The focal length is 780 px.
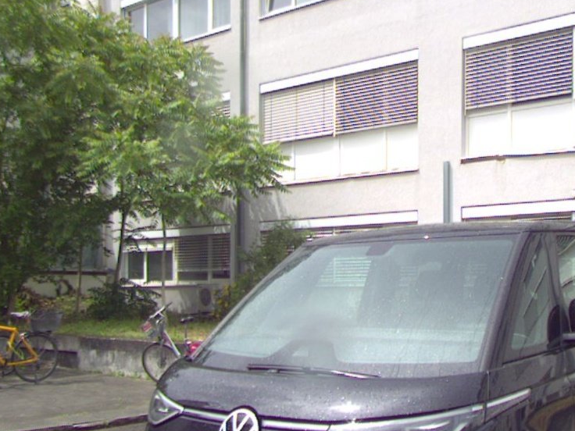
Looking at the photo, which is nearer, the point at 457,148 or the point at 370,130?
the point at 457,148

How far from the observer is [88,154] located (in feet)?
45.2

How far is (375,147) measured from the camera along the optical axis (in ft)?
52.9

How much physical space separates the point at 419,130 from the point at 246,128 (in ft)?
11.1

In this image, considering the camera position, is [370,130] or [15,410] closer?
[15,410]

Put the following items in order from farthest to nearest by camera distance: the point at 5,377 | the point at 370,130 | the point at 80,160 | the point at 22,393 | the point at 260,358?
the point at 370,130 > the point at 80,160 > the point at 5,377 > the point at 22,393 > the point at 260,358

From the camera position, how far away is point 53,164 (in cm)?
1457

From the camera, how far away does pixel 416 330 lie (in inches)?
196

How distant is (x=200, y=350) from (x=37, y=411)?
5.69 meters

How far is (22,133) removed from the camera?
47.1 feet

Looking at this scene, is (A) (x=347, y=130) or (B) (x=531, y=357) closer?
(B) (x=531, y=357)

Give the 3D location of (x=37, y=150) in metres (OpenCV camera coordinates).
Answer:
(-4.57, -1.13, 14.67)

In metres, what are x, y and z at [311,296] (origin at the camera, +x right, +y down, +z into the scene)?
(0.14, 0.44, 4.38)

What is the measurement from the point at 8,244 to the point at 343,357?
47.4ft

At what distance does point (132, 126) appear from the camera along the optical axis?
523 inches

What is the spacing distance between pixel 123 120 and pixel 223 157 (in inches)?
82.9

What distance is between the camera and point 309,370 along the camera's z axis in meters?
3.27

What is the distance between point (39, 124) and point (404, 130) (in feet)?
22.7

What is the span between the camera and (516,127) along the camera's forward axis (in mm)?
14091

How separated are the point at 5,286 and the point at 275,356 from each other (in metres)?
13.4

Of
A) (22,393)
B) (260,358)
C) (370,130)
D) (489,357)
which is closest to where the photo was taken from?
(489,357)

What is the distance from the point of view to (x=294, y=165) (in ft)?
49.2

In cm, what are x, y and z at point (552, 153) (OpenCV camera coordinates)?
(461, -103, 1342)
